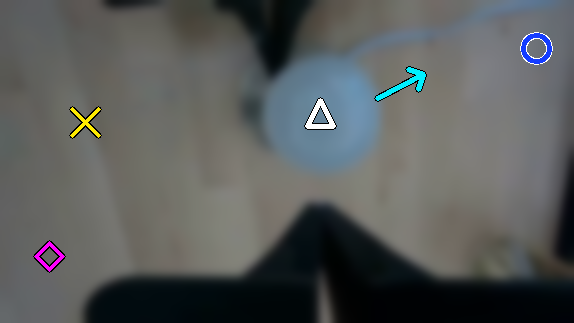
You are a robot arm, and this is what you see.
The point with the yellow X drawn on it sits 10.4 inches from the camera.
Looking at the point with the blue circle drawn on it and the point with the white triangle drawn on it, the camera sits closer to the point with the white triangle drawn on it.
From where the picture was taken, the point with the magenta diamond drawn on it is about 11.5 inches away.
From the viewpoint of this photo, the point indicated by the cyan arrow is 11.0 inches away.
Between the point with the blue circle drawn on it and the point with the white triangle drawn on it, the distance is 11.2 inches.
